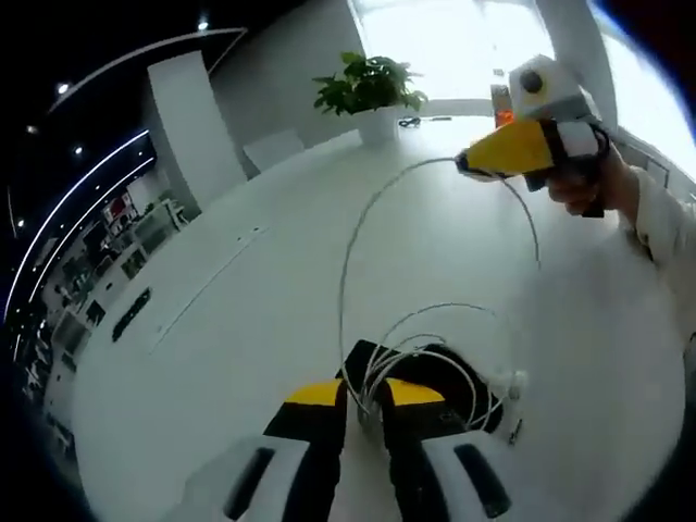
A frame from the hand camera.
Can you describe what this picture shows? Two yellow-and-black grippers handle a thin, light-coloured cable over a white table, with a leafy potted plant at the far side and an office-like room in the background.
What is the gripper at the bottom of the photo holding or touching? A thin, light-coloured cable
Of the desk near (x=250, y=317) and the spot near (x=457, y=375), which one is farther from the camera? the desk
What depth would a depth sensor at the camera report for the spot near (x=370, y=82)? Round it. 19 inches
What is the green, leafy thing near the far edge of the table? A potted plant
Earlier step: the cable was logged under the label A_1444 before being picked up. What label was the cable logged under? The cable was logged under the label A_1444.
